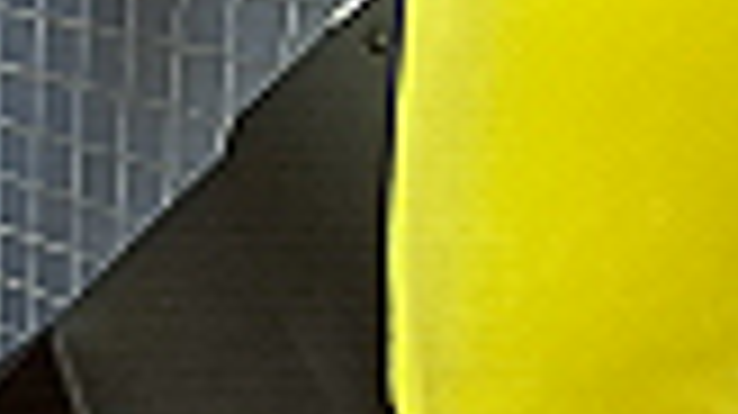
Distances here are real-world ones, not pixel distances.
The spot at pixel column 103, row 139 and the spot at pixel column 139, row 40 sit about 9.8 centimeters from each other.
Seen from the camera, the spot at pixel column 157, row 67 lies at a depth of 64.8 centimeters.
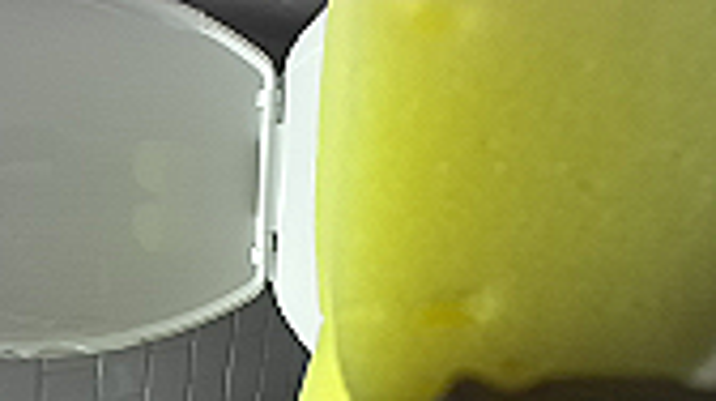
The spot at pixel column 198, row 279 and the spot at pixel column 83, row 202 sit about 14.1 centimeters from each other.
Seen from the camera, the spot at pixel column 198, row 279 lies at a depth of 42.8 centimeters.
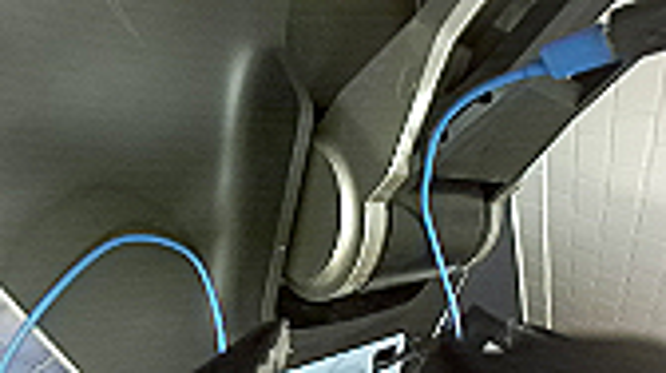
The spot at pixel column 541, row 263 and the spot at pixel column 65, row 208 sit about 154.5 centimeters from each other.
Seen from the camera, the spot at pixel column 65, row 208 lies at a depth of 19.7 centimeters.
